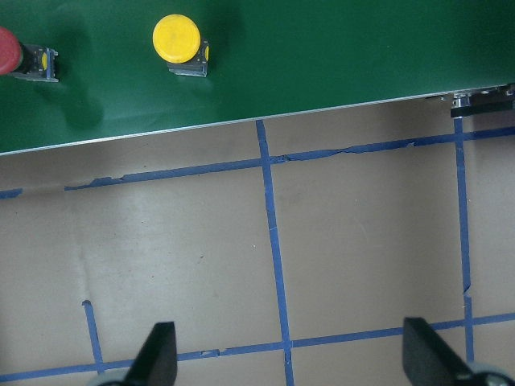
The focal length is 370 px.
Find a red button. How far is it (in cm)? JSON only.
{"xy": [6, 50], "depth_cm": 31.2}
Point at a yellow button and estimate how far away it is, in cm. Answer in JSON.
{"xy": [177, 39], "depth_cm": 32.5}
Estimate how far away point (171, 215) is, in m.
0.463
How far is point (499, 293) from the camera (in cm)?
48.0
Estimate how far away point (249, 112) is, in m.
0.375
